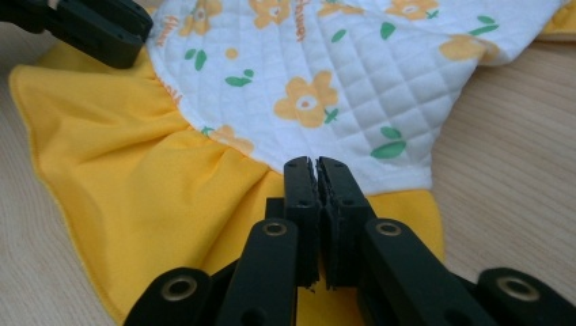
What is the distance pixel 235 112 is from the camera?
13.4 cm

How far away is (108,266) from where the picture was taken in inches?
3.75

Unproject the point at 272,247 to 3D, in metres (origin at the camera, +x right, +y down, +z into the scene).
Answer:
(-0.003, 0.018, 0.063)

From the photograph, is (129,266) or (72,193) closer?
(129,266)

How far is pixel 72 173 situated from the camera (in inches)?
4.91

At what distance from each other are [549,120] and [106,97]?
211 millimetres

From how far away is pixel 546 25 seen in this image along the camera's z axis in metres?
0.15

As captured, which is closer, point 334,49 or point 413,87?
point 413,87

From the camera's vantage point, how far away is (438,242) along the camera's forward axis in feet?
0.35

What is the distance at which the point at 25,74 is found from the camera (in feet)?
0.47

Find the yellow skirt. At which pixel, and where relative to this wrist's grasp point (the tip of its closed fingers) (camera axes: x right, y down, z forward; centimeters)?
[136, 169], offset (-7.1, -0.4, 0.9)

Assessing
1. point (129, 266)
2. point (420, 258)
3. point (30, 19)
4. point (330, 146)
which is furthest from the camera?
point (30, 19)

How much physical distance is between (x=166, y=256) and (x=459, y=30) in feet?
0.48

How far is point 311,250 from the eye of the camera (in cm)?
7.6

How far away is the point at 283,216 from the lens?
80 mm

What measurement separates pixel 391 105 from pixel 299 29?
7.8cm

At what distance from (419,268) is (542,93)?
0.14m

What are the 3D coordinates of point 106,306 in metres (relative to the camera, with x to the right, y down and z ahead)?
(-0.055, 0.044, 0.089)
